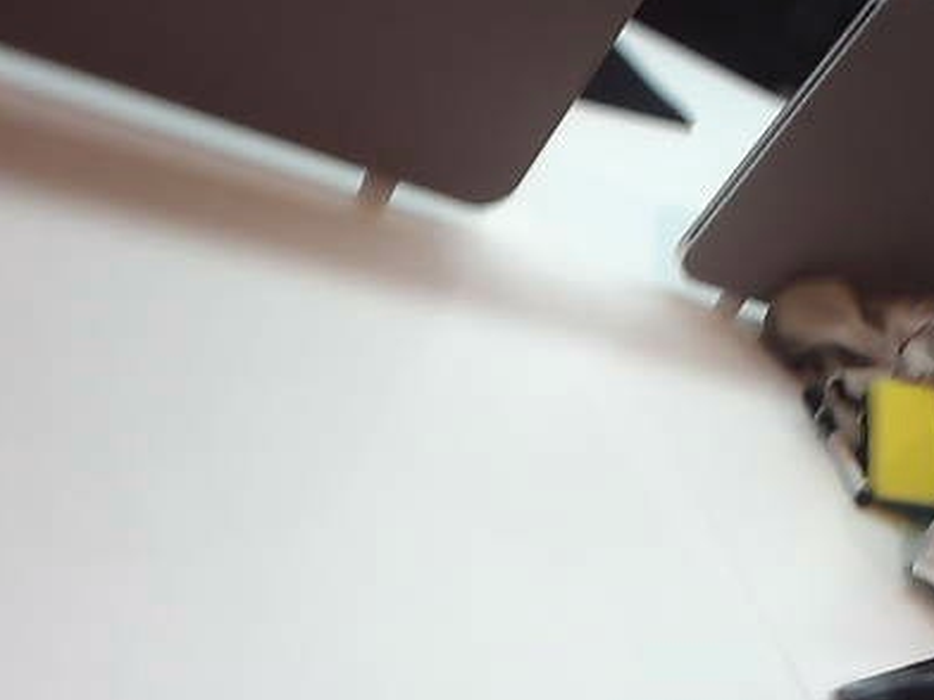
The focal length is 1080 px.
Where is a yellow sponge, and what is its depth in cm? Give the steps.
Pixel: (908, 413)
Edge pixels: (908, 382), (908, 503)
Apparent size = 503 - 382 = 121 px
True size ≈ 10.8 cm
Depth = focal length × true size / apparent size = 1080 × 10.8 / 121 = 96.4 cm
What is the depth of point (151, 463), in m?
0.519
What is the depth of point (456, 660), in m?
0.542
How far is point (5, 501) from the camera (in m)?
0.461
